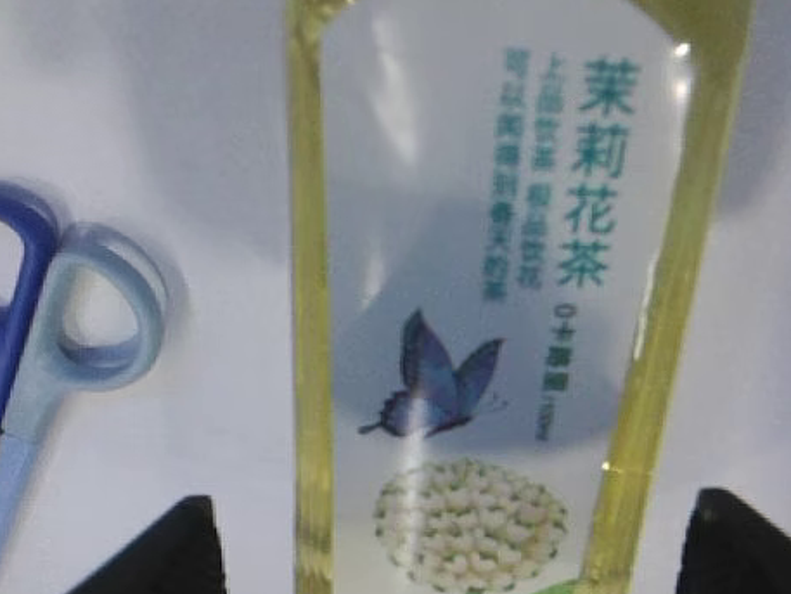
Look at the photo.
If you want to line up with the blue scissors, is it a left or a right move?
=> left
Identify whether the end effector should move up or down in the wrist image to point at the bottle.
=> up
How much more forward travel do the fingers need to be level with the blue scissors (centimeters)? Leave out the unit.
=> 6.9
